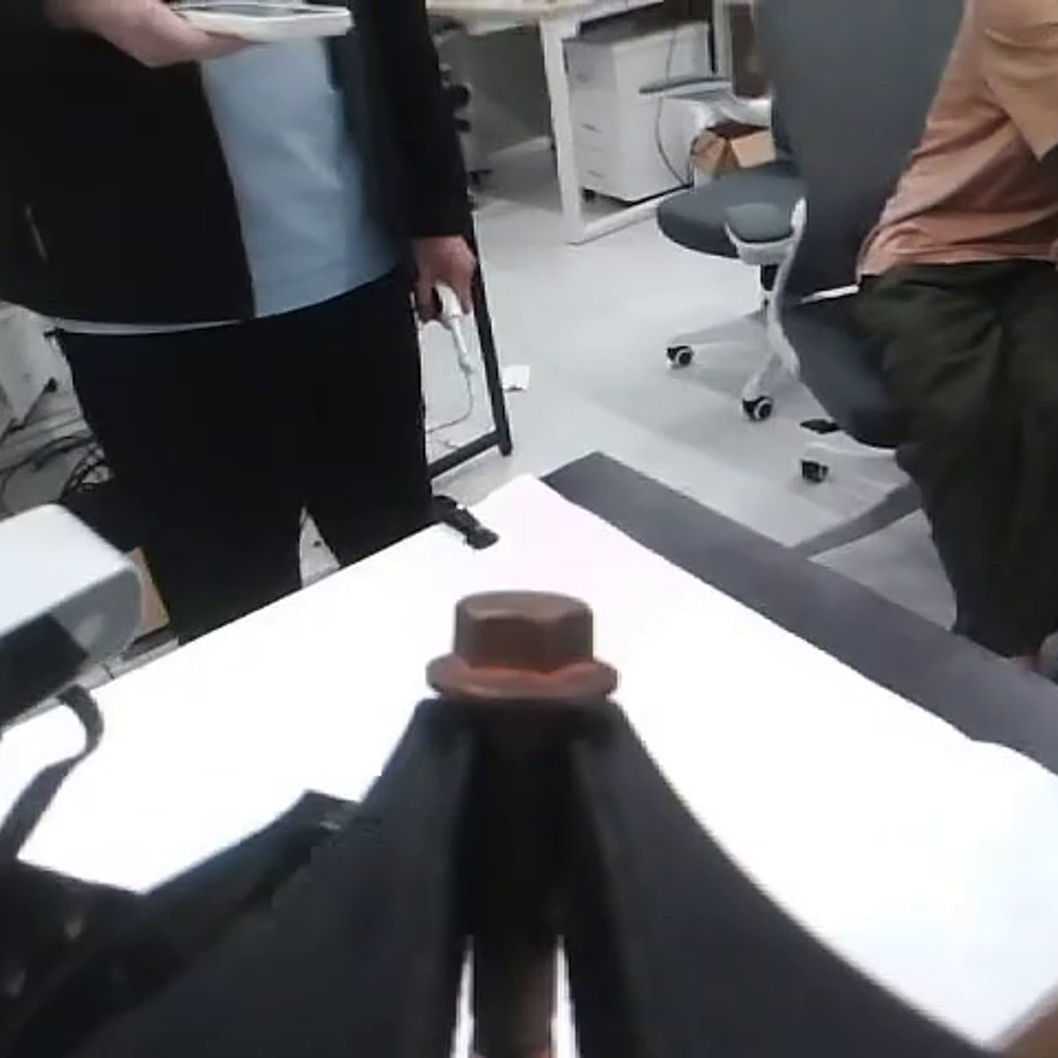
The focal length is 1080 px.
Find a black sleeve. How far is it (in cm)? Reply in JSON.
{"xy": [417, 122], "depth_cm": 106.3}
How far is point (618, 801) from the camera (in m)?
0.093
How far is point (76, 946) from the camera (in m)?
0.171
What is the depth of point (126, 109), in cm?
86.9
